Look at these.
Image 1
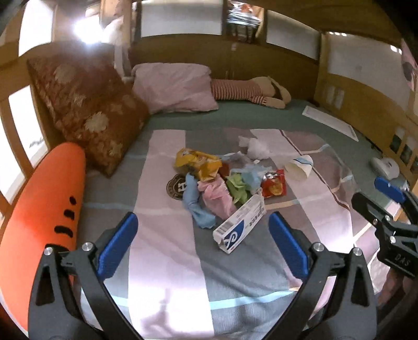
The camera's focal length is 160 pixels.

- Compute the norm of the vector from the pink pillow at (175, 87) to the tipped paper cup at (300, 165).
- about 718 millimeters
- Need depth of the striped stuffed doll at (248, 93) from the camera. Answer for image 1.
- about 1000 millimeters
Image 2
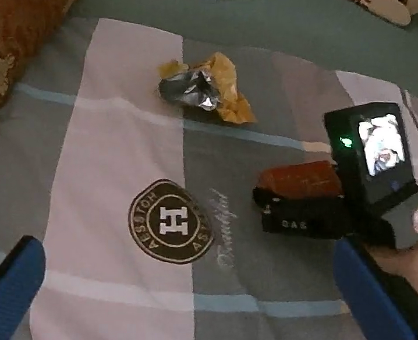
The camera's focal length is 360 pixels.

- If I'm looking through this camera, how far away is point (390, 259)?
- about 243 millimeters
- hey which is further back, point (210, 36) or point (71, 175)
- point (210, 36)
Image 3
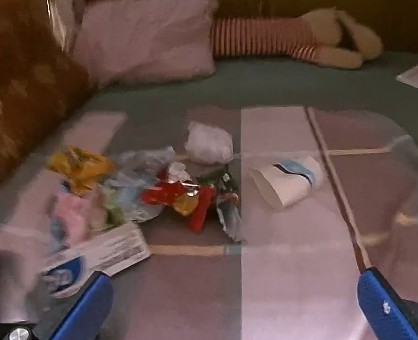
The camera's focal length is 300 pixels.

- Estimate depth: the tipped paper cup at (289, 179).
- about 392 millimeters
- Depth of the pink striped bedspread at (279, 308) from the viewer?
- about 282 millimeters
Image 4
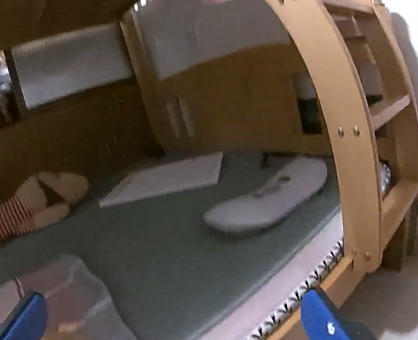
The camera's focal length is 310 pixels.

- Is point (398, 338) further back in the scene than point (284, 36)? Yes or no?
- no
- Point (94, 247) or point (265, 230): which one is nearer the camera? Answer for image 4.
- point (265, 230)
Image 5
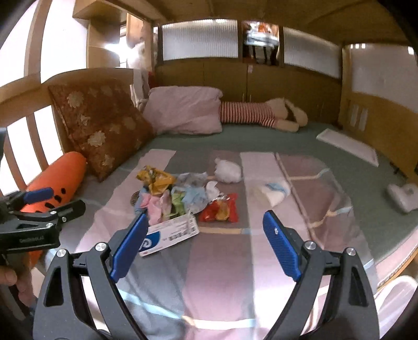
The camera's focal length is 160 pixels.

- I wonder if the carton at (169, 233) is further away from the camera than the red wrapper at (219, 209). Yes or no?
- no
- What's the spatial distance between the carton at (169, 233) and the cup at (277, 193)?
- about 272 millimeters
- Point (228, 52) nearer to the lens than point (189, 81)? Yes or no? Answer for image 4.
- yes
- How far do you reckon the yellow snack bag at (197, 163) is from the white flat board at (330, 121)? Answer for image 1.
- about 1220 millimeters
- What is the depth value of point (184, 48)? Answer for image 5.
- about 1168 millimeters
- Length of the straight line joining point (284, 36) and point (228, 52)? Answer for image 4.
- about 308 millimeters
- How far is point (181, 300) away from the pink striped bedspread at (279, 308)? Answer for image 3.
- about 108 millimeters
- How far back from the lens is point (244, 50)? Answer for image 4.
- about 1191 millimeters
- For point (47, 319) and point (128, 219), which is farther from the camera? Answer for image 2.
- point (128, 219)
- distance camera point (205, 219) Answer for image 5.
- about 355 millimeters
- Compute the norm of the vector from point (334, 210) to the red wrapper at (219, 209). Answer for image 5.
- about 333 millimeters
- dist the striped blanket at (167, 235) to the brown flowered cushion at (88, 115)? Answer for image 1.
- about 392 millimeters
